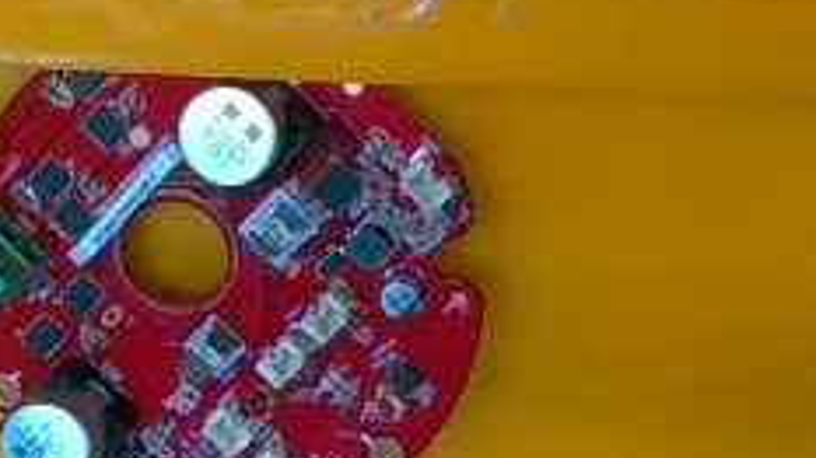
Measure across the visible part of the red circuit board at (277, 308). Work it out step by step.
Physical size ~ 8.1 cm
Endpoints: (10, 295), (482, 319)
Size in pixels = sqrt((482 - 10)**2 + (319 - 295)**2) = 473 px
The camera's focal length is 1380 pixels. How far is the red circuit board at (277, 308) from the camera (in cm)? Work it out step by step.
Depth = focal length * physical size / size in pixels = 1380 * 8.1 / 473 = 23.6 cm
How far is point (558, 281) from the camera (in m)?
0.244
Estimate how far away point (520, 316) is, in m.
0.247
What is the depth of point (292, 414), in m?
0.237
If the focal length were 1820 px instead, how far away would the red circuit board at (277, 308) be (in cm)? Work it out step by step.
Depth = focal length * physical size / size in pixels = 1820 * 8.1 / 473 = 31.2 cm
